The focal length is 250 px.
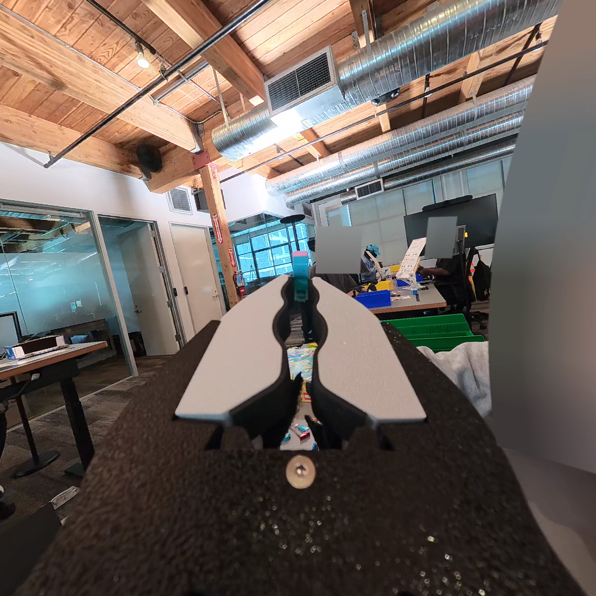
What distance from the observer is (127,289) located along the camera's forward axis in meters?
4.61

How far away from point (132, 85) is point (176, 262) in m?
2.54

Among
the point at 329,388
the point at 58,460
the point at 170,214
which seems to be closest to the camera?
the point at 329,388

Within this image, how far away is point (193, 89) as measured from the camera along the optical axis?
3.02 metres

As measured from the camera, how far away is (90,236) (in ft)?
11.44

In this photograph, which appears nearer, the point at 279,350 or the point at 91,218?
the point at 279,350

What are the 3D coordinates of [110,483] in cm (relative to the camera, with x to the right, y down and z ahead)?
(-3.8, 3.8, 5.1)

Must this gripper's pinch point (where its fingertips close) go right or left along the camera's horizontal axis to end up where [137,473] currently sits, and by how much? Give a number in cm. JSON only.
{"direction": "left", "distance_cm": 3.4}

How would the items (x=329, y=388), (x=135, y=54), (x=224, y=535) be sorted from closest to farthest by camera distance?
(x=224, y=535), (x=329, y=388), (x=135, y=54)

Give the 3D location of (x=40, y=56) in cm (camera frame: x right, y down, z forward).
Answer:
(-215.0, -201.5, 208.8)

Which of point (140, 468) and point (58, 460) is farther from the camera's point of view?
point (58, 460)

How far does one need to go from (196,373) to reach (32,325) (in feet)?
13.34

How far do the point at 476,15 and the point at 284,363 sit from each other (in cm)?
307.0

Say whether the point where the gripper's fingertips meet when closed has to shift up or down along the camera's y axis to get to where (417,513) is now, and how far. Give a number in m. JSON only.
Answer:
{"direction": "down", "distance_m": 0.048}

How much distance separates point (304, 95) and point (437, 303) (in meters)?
2.18

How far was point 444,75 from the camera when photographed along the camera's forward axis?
3626mm

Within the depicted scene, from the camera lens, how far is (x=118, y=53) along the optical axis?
2.42 m

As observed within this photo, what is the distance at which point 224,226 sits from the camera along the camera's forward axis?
3.90 metres

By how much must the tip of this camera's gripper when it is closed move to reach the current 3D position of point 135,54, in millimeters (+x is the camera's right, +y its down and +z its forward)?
(-1600, -2387, 2317)

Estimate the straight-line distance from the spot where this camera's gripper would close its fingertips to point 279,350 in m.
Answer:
0.07

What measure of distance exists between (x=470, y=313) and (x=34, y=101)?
5664 millimetres

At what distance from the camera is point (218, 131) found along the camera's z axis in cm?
282.3

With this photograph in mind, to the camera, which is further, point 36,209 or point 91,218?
point 91,218

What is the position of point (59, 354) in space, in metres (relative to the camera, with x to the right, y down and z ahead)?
(-1.232, 0.289, 1.289)

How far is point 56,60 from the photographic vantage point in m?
2.18

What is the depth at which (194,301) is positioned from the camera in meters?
4.91

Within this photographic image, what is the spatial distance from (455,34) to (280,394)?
3060mm
